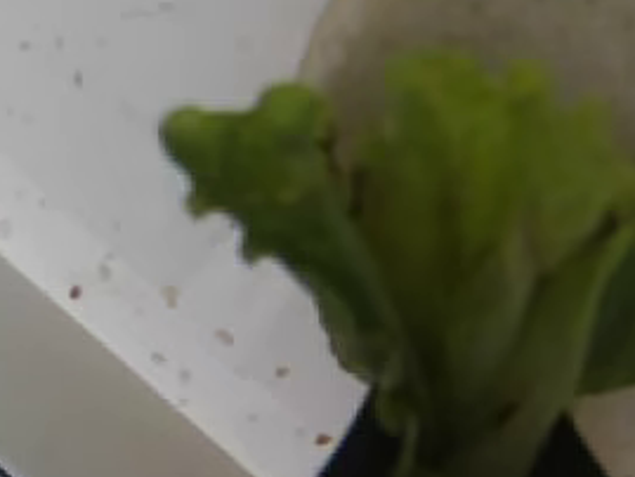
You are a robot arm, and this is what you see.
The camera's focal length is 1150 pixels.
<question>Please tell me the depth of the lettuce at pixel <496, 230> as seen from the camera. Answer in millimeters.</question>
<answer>110</answer>
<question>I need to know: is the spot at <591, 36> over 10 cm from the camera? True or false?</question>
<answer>True.</answer>
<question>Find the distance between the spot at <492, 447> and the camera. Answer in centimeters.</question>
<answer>9.8</answer>
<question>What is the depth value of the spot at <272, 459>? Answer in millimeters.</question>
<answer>208</answer>
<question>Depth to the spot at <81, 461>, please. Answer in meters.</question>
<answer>0.198</answer>
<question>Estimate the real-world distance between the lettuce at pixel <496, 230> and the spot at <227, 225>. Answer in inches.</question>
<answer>3.2</answer>
